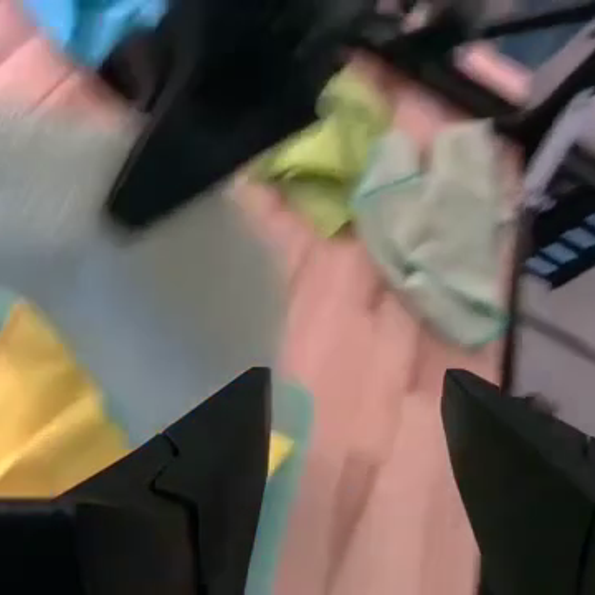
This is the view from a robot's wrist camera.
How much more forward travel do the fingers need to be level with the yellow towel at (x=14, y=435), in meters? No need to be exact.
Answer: 0.17 meters
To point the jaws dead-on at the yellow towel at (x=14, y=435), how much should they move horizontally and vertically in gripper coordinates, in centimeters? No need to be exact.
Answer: 19 centimeters to the left, then 13 centimeters down
